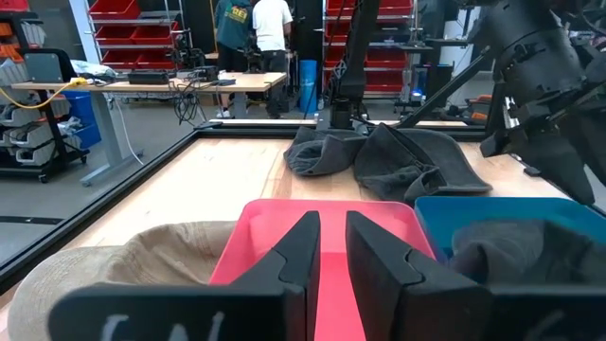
Depth to the hat at (169, 256), please. Roughly is fine. Tell me briefly.
The scene depth at the hat at (169, 256) is 12 inches.
how far is the pink plastic bin at (270, 216) away from the gripper tips
Roughly is fine. Use a full sentence.
The separation between the fingertips and the pink plastic bin at (270, 216) measures 10 inches.
Which side of the fingers is the hat at (169, 256) on, and how far over? Roughly is fine. Use a full sentence.
The left/right displacement of the hat at (169, 256) relative to the tool tip is 6 inches to the left.
